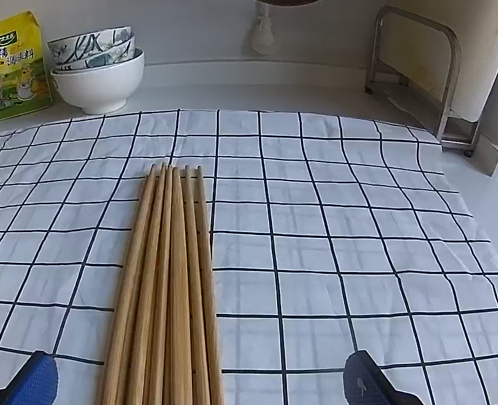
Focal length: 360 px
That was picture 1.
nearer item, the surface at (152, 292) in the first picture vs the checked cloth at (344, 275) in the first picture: the surface at (152, 292) in the first picture
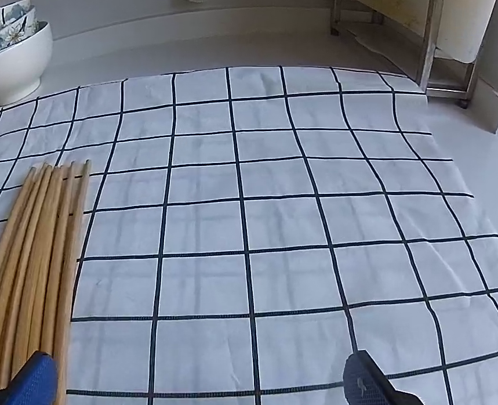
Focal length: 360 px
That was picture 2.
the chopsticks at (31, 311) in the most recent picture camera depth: 154 millimeters
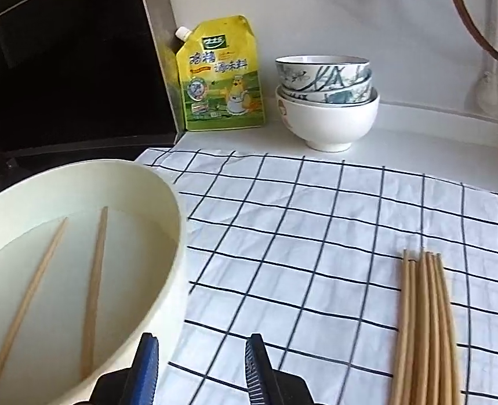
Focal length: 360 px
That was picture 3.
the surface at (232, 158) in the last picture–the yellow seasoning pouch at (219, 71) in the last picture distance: 165 millimeters
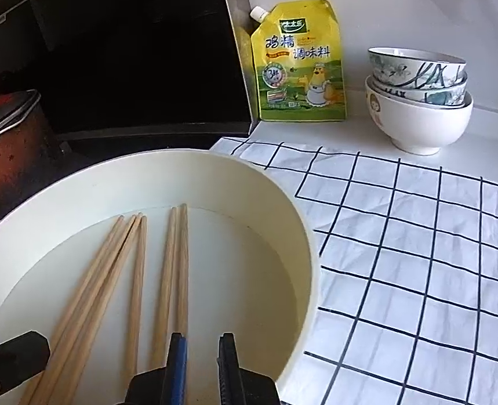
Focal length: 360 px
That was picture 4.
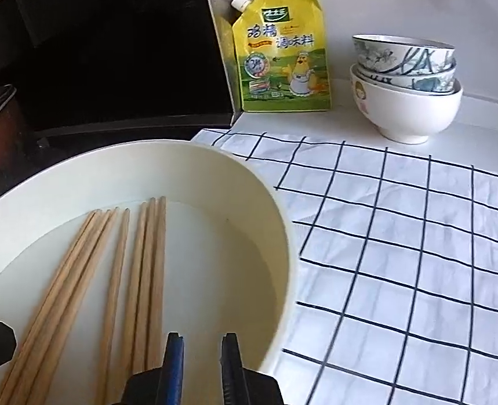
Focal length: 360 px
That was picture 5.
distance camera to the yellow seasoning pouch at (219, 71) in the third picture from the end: 520 millimeters
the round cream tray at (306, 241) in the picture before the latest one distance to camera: 196 millimeters
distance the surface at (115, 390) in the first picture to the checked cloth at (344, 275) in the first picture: 173 millimeters
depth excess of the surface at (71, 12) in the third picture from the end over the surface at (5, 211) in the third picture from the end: 106 millimeters
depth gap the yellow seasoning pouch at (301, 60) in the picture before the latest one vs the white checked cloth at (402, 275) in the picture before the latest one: 209 millimeters
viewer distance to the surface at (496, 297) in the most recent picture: 216 millimeters
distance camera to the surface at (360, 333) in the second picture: 157 millimeters
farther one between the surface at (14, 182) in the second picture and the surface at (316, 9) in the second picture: the surface at (316, 9) in the second picture
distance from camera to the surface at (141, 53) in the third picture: 464 millimeters
